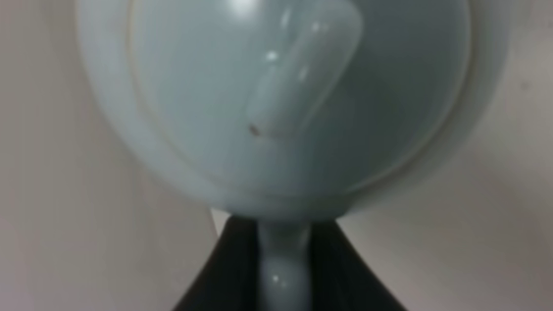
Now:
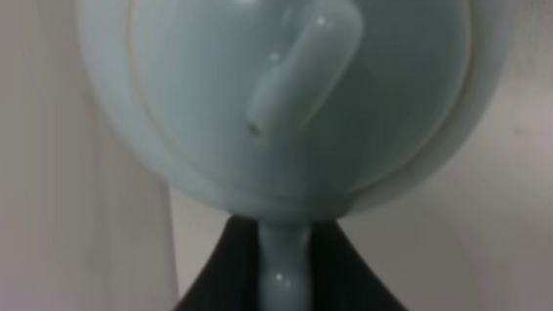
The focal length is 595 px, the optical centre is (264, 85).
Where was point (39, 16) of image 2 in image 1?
[53, 38]
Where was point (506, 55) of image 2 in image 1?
[499, 10]
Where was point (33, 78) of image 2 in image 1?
[58, 99]
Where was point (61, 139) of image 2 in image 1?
[94, 153]
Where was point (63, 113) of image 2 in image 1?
[92, 127]
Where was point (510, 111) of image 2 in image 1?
[513, 65]
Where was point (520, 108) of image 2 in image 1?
[522, 61]
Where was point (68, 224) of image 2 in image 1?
[115, 231]
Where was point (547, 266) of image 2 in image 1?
out of view
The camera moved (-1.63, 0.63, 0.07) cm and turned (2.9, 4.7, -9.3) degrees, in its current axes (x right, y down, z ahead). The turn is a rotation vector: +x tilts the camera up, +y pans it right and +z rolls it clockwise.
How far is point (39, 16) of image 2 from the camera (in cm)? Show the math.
In image 1: (53, 38)
Lens distortion: small
Corrected for the turn = (53, 38) rotated by (-2.9, -4.7, 9.3) degrees = (6, 29)
Parallax in x = 6 - 39 = -33 px
Pixels from centre = 6 - 264 = -258 px
Depth = (focal length × move right - pixels from centre × move ahead) / parallax = (595 × (-1.63) - (-258) × 0.07) / (-33) = (-969.85 - (-18.06)) / (-33) = -951.79 / (-33) = 28.8 cm
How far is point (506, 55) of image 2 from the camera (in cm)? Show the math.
In image 1: (499, 10)
Lens distortion: small
Corrected for the turn = (499, 10) rotated by (-2.9, -4.7, 9.3) degrees = (450, 76)
Parallax in x = 450 - 506 = -56 px
Pixels from centre = 450 - 264 = 186 px
Depth = (focal length × move right - pixels from centre × move ahead) / parallax = (595 × (-1.63) - 186 × 0.07) / (-56) = (-969.85 - 13.02) / (-56) = -982.87 / (-56) = 17.6 cm
